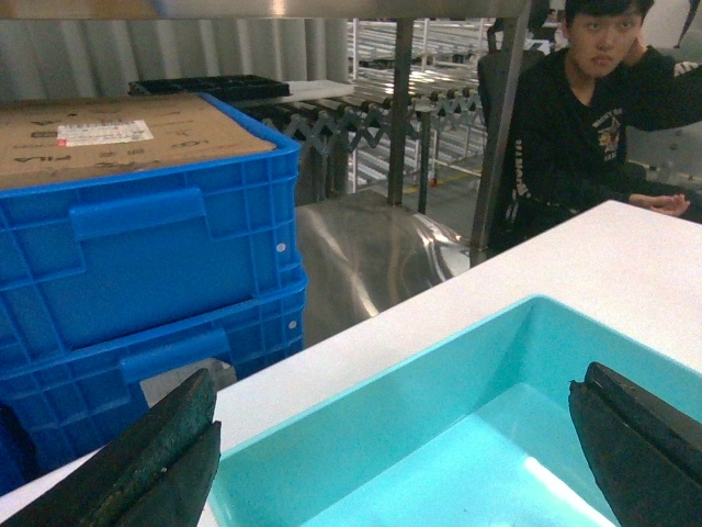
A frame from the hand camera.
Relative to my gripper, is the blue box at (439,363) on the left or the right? Right.
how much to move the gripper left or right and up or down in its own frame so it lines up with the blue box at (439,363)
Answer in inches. Right: 2.1 inches / down: 6.3 inches.
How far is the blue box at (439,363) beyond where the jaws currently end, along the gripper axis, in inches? 7.2 inches.
